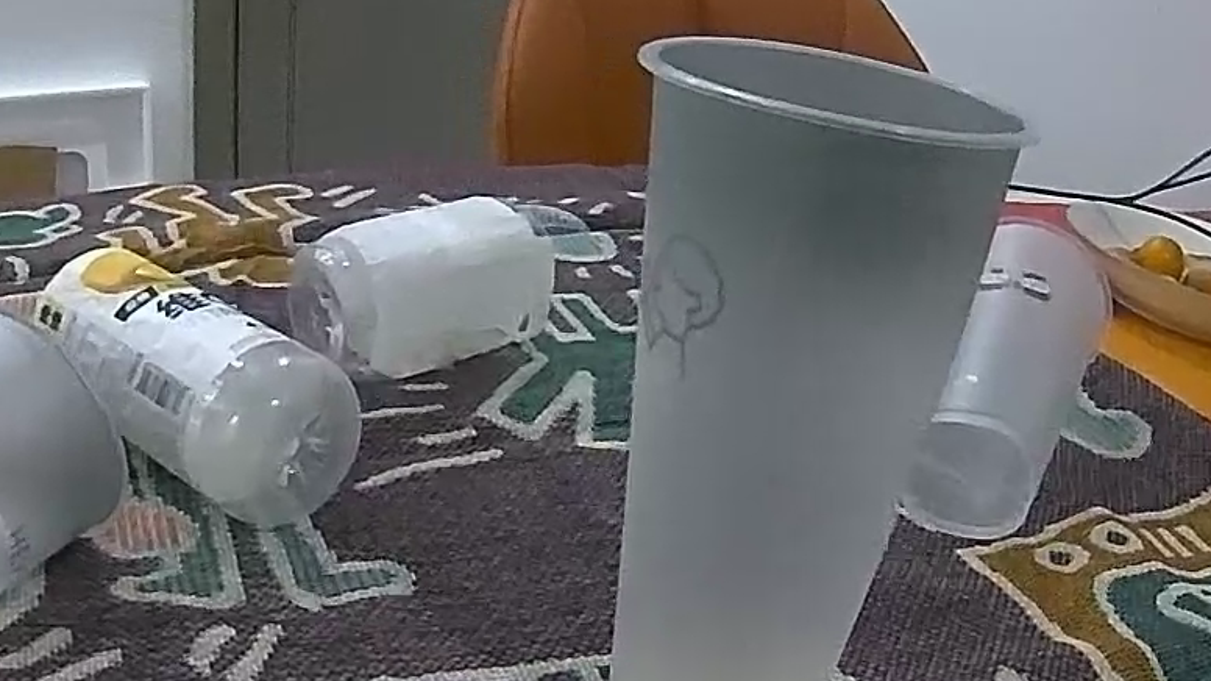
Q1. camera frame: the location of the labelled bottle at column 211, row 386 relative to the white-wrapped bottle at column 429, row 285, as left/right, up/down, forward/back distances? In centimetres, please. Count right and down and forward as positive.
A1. (-6.2, 4.4, -10.0)

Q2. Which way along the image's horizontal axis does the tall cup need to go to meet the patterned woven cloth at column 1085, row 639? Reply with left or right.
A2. right

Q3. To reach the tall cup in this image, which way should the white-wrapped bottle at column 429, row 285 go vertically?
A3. down

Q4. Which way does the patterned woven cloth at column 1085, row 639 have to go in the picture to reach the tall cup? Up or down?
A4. up

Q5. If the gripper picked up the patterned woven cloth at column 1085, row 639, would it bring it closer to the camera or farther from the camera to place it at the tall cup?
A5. closer

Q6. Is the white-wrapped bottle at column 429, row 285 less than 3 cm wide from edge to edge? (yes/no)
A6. No.

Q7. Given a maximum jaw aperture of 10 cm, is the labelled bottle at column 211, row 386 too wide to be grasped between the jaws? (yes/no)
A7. No.

